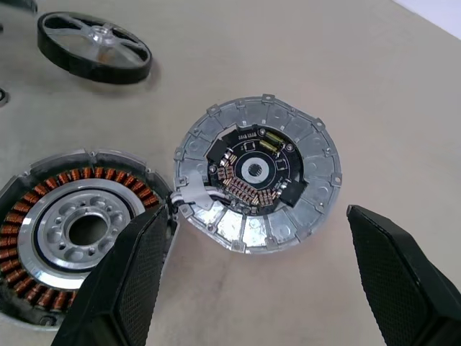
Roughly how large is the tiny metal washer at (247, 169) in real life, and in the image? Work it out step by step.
Real size ≈ 8.9 cm
Edges: (184, 137), (328, 211)
Size in pixels = √((328 − 184)² + (211 − 137)²) = 162 px
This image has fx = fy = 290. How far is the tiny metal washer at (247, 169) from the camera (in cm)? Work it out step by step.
Depth = focal length × real size ÷ size in pixels = 290 × 8.9 ÷ 162 = 15.9 cm
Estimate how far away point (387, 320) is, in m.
0.08
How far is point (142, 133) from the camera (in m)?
0.21
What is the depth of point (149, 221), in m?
0.09
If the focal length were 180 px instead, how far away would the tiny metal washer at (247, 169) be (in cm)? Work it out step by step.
Depth = focal length × real size ÷ size in pixels = 180 × 8.9 ÷ 162 = 9.9 cm
